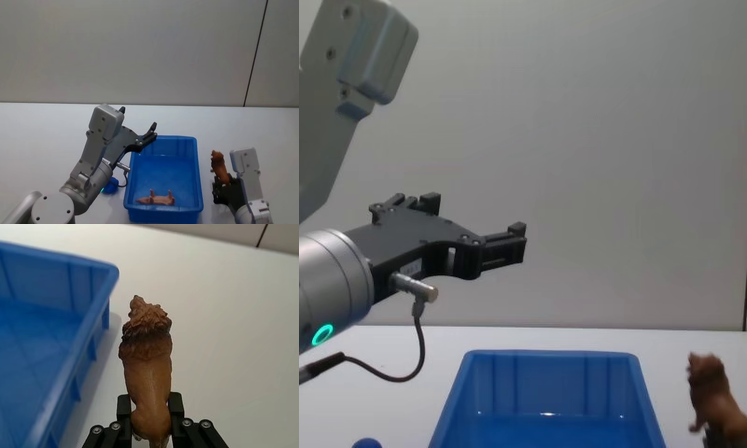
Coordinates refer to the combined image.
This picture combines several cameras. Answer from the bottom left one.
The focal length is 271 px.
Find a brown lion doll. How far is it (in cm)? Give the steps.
Location: (146, 357)
Endpoints: (124, 376), (171, 376)
Span in the image = 171 − 124 = 47 px
Real span ≈ 2.8 cm
Depth = focal length × real span / span in the image = 271 × 2.8 / 47 = 16.1 cm
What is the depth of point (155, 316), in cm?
16.5
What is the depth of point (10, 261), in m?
0.279
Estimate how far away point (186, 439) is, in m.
0.141
